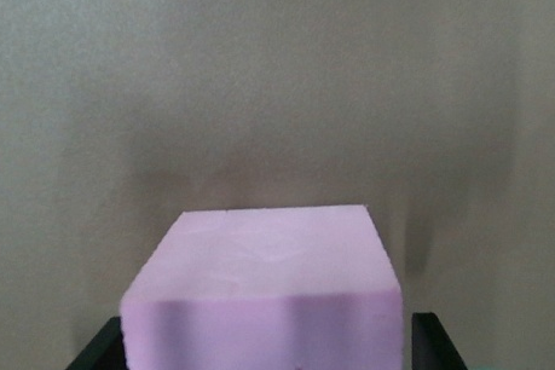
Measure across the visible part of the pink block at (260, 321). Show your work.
Actual size ~ 6.5 cm
Endpoints: (122, 321), (402, 321)
Size in pixels = 402 - 122 = 280 px
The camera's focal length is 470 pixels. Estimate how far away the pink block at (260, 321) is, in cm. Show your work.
Depth = focal length * actual size / size in pixels = 470 * 6.5 / 280 = 10.9 cm
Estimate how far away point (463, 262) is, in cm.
18.6
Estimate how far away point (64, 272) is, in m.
0.157
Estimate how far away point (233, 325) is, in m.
0.108
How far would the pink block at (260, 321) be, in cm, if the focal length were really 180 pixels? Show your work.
Depth = focal length * actual size / size in pixels = 180 * 6.5 / 280 = 4.2 cm
